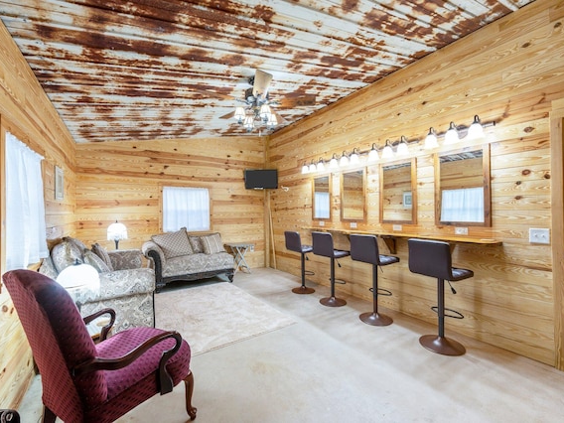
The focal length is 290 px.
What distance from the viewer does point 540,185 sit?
95.6 inches

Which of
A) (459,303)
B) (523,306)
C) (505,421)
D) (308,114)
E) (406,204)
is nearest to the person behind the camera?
(505,421)

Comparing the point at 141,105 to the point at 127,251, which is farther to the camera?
the point at 127,251

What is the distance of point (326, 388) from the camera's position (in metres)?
2.10

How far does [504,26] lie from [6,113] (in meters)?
3.97

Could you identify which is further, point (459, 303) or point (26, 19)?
point (459, 303)

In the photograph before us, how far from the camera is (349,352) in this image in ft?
8.52

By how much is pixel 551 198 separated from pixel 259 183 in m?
4.59

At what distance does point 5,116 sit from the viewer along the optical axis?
5.75 ft

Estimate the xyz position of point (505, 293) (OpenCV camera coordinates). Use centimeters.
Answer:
(205, 75, 263)

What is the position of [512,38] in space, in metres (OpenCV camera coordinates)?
(2.06, -1.55, 2.57)

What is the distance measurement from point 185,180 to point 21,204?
3.87m

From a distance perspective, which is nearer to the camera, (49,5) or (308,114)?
(49,5)

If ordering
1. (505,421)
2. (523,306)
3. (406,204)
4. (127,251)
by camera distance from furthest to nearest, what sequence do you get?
(127,251), (406,204), (523,306), (505,421)

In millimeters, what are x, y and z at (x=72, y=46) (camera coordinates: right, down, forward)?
(-1595, -1262, 2199)

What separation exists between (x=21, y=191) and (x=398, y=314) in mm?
3820

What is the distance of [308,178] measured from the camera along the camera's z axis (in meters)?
5.23

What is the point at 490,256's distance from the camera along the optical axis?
274 centimetres

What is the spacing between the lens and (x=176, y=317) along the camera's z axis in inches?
138

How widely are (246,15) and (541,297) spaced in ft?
10.9

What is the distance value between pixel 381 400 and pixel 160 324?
2.47 m

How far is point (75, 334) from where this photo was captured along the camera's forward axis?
1267mm

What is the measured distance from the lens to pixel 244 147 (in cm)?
634
